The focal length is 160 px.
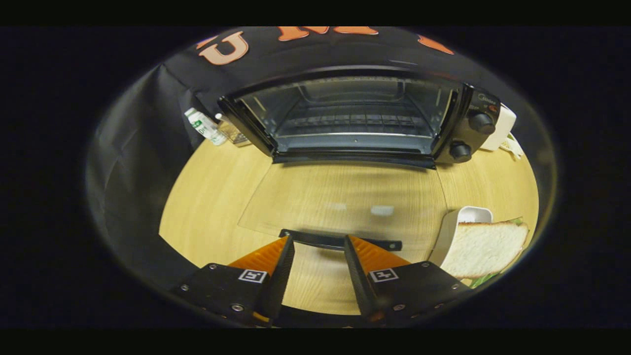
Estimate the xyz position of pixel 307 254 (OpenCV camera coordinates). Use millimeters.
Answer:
(-20, 139, 252)

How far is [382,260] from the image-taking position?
94mm

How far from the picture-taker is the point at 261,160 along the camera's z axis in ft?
1.28

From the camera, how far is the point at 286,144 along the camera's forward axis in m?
0.34

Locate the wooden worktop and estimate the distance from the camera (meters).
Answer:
(207, 197), 0.398 meters

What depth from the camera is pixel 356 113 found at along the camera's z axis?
1.068ft

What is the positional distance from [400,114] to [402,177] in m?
0.17

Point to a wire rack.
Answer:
(353, 120)

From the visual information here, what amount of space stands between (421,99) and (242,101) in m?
0.30

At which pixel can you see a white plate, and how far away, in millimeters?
[445,234], 172 millimeters

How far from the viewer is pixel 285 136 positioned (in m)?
0.33

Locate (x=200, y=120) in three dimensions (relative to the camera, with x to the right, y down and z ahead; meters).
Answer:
(-0.437, -0.268, 0.425)

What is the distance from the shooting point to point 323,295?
21.0 cm

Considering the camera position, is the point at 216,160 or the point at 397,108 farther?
the point at 216,160

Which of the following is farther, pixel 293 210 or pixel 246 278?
pixel 293 210

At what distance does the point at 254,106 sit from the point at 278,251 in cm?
25.1

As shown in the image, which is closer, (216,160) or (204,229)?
(204,229)

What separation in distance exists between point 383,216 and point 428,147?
151 mm

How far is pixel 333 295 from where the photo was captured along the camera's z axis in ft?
0.68

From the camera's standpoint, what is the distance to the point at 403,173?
256 millimetres
